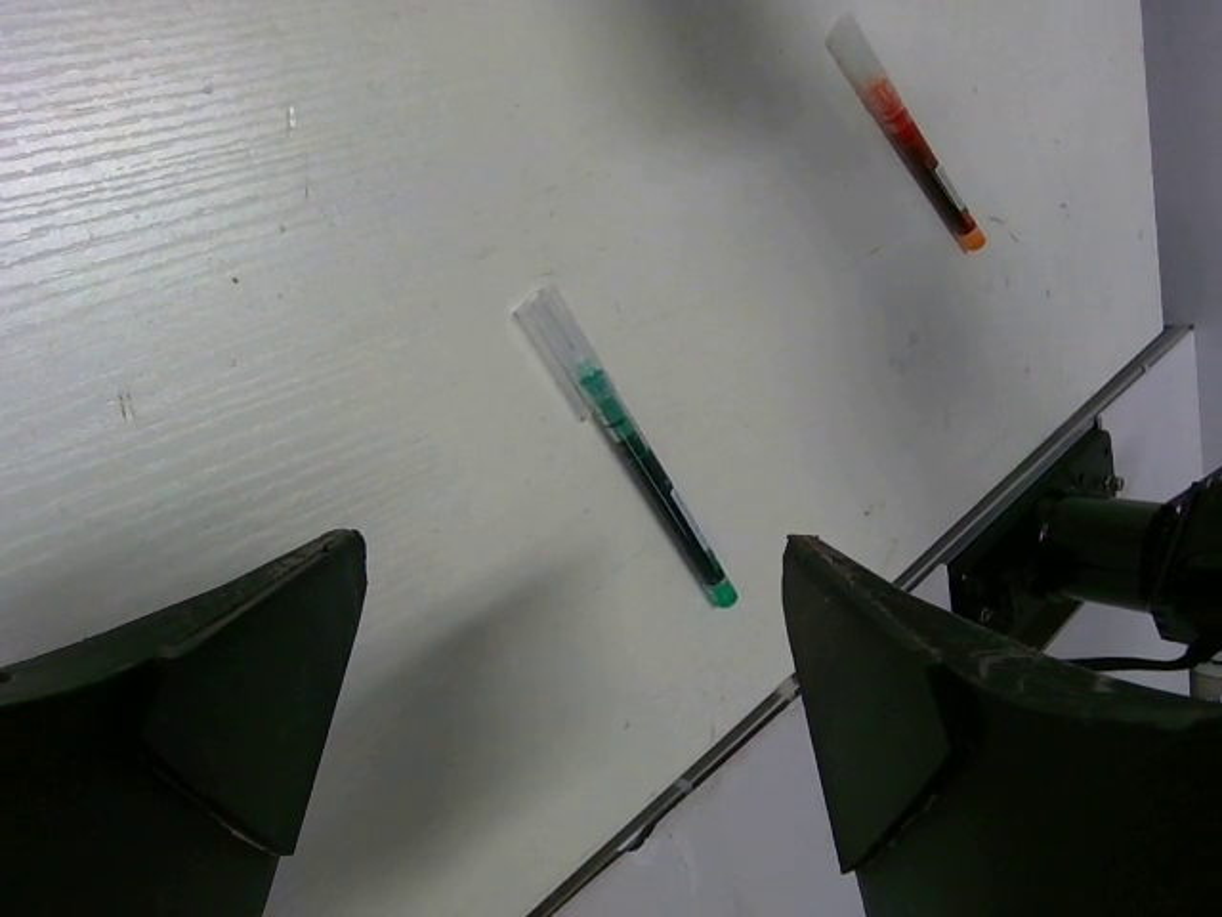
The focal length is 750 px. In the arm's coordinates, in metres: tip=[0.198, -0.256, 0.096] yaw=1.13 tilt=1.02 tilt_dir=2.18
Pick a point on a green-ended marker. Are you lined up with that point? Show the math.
Green-ended marker: at (545, 316)
Spot straight below the gripper: (397, 512)
Error right in the picture: about 0.047 m
Error up in the picture: about 0.060 m
Picture right, in the arm's axes = (cos(yaw), sin(yaw)) = (cos(1.13), sin(1.13)) = (0.427, 0.904)
Picture up, in the arm's axes = (-sin(yaw), cos(yaw)) = (-0.904, 0.427)
Move = error right * picture right + error up * picture up = 0.047 * (0.427, 0.904) + 0.060 * (-0.904, 0.427) = (-0.034, 0.068) m
New position = tip + move = (0.198, -0.256) + (-0.034, 0.068) = (0.164, -0.188) m
Distance to move = sqrt((-0.034)^2 + 0.068^2) = 0.076 m
Lined up (within 0.02 m)? 0.076 >= 0.02, so no
